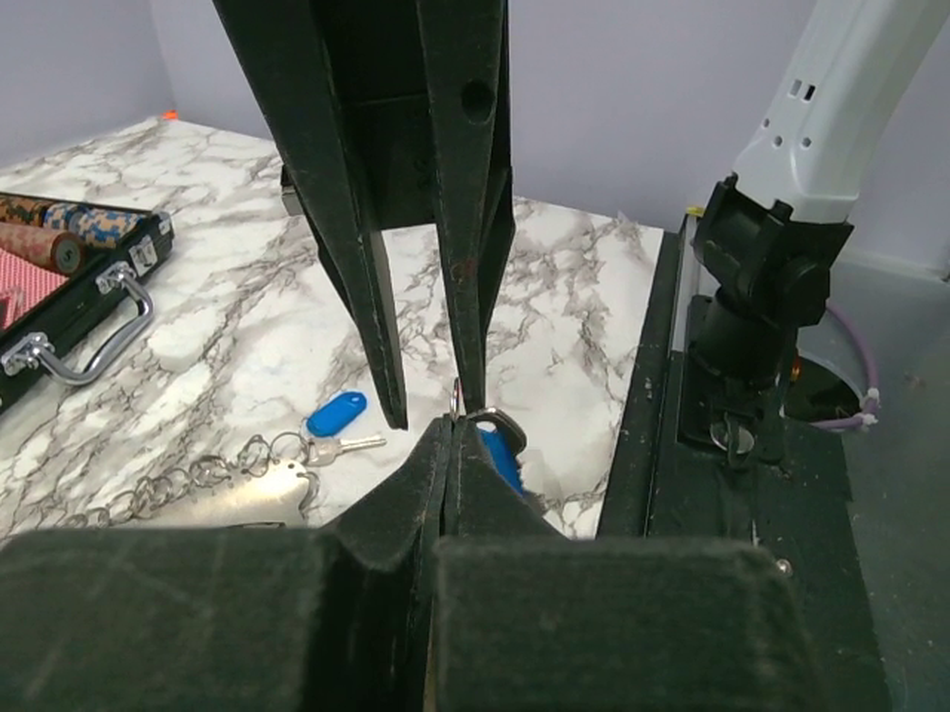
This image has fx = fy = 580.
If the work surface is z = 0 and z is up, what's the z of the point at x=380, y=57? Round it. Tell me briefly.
It's 10 inches up.
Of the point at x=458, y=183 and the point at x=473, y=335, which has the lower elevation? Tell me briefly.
The point at x=473, y=335 is lower.
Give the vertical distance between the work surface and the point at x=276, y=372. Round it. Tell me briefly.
Its height is 0 inches.
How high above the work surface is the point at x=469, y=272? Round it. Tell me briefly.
Its height is 8 inches.
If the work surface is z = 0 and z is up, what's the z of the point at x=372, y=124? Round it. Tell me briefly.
It's 9 inches up.
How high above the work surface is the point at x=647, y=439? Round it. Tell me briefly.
It's 0 inches up.
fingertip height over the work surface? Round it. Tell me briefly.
The tips are 7 inches up.
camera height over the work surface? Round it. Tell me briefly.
The camera is at 11 inches.
